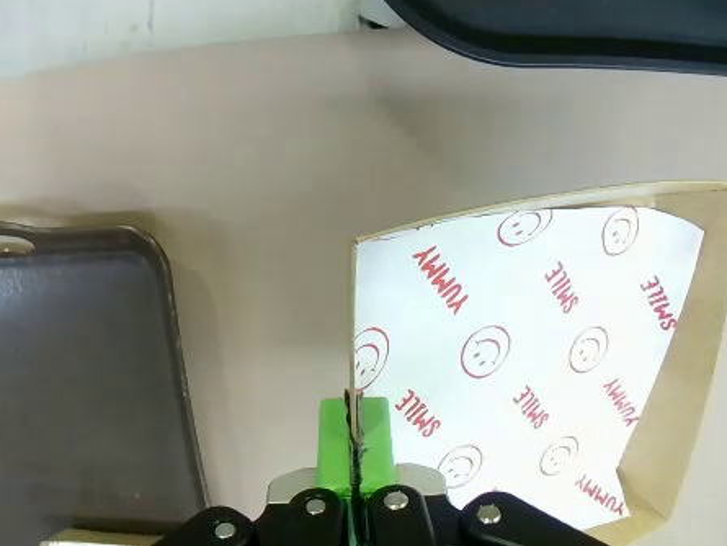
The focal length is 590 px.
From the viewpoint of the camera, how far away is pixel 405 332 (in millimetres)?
148

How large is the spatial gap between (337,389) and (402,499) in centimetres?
28.1

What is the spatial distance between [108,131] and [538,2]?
28.0 centimetres

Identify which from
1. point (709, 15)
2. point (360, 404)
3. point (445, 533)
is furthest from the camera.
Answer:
point (709, 15)

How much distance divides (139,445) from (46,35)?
290 millimetres

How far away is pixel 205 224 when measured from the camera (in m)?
0.36

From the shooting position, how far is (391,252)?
0.458 ft

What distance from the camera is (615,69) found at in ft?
1.07

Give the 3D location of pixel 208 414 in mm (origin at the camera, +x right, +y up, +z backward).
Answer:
(-106, -97, -389)

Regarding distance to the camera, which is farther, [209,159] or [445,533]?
[209,159]

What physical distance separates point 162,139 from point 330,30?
123 mm

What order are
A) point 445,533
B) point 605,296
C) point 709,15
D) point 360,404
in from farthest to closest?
point 709,15 > point 605,296 > point 360,404 > point 445,533

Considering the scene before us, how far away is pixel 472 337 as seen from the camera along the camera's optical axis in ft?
0.50

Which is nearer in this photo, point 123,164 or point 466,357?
point 466,357

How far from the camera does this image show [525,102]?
1.124ft

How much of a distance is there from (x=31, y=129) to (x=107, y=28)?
0.276ft

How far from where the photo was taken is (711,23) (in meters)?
0.32

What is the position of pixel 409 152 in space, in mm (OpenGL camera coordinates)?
(28, 72, -349)

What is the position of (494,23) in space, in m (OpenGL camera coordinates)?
(0.079, 0.149, -0.328)

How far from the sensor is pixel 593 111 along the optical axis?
1.128 ft

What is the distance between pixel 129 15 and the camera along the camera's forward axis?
33.0cm

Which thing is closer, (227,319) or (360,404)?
(360,404)

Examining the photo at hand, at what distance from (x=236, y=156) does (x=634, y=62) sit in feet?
0.83
